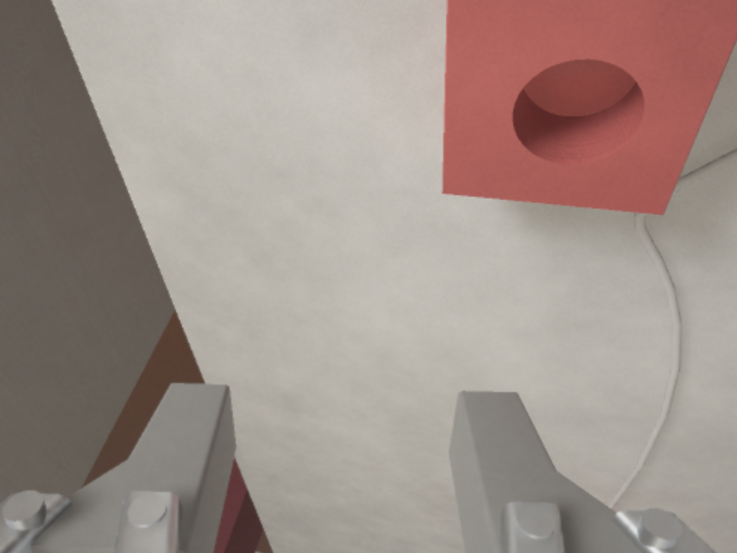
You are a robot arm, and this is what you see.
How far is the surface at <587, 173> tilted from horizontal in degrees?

0

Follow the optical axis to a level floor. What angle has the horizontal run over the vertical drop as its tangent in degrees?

52

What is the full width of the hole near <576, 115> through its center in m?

0.032

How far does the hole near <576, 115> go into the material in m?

0.022

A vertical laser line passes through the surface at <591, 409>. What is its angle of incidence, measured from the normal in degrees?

0

